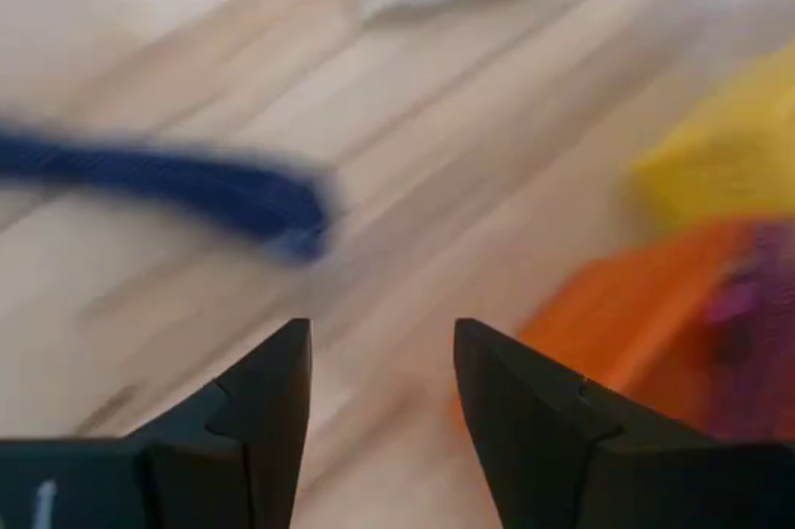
**Test item: indicate whether the yellow basket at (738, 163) is located left or right of the gripper.**
right

**Would a 200 millimetres advance of the TCP along its approach vector fall short of the yellow basket? Yes or no?**
No.

